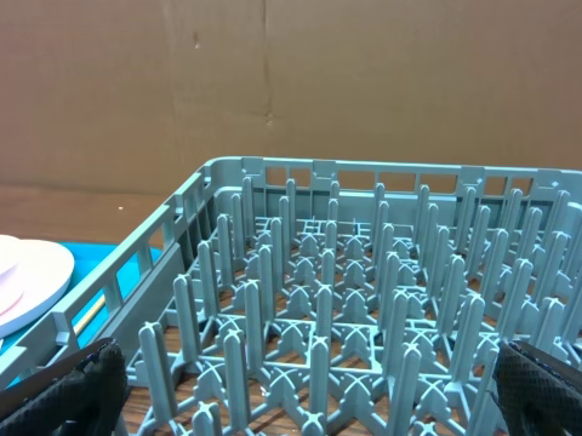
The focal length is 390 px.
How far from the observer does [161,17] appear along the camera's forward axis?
55.8 centimetres

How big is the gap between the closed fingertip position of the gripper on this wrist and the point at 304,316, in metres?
0.288

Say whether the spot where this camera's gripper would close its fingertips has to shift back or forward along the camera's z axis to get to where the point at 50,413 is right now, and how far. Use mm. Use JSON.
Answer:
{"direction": "back", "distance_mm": 24}

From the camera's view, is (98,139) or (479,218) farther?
(98,139)

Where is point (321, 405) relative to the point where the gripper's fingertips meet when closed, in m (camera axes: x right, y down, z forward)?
(0.016, 0.087, 0.160)

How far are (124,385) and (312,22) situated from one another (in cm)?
53.2

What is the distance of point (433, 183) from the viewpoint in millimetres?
538

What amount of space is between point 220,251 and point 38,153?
470 mm

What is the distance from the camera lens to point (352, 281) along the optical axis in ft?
1.363

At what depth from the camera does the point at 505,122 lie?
538 millimetres

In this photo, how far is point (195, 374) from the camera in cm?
31.6

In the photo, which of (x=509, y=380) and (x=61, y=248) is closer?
(x=509, y=380)

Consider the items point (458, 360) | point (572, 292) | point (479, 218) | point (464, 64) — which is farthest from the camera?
point (464, 64)

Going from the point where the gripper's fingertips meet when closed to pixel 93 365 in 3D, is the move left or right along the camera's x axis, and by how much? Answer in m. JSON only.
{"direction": "left", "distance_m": 0.046}

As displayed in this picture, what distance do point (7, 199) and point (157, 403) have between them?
0.576 meters

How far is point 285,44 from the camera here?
54.5 centimetres

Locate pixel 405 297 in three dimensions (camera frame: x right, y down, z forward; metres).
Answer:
(0.080, 0.055, 0.271)

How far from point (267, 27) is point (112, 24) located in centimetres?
22.8

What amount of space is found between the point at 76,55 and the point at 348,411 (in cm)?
61.9

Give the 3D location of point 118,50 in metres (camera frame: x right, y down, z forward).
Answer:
(-0.253, -0.247, 0.588)

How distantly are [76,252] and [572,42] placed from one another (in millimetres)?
679

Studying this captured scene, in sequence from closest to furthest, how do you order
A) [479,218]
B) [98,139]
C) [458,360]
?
1. [458,360]
2. [479,218]
3. [98,139]

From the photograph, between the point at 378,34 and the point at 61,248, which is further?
the point at 378,34

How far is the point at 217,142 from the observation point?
622mm

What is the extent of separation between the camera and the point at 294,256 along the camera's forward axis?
1.526 feet

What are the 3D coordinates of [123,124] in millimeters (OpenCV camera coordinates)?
(-265, -149, 635)

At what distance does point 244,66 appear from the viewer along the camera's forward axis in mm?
566
